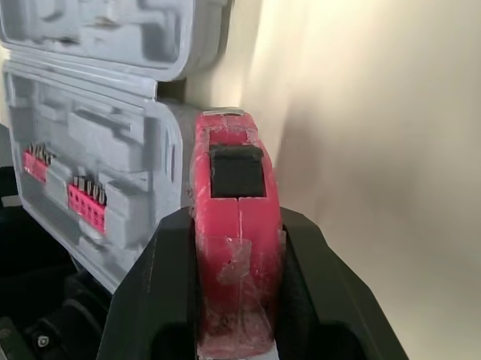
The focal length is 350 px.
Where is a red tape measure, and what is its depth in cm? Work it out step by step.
Pixel: (235, 225)
Endpoints: (195, 236), (283, 233)
Apparent size = √((283 − 195)² + (236 − 233)²) = 88 px
Real size ≈ 1.7 cm
Depth = focal length × real size / apparent size = 350 × 1.7 / 88 = 6.8 cm
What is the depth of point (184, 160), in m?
0.139
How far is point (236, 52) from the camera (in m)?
0.132
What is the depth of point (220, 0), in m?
0.122
